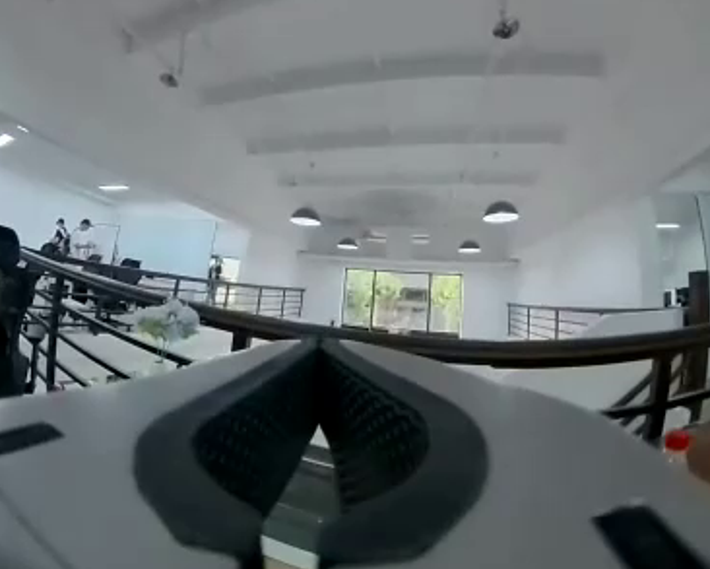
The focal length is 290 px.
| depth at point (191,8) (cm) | 168 |
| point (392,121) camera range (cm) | 363 |
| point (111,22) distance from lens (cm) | 158 |
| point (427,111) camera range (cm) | 332 |
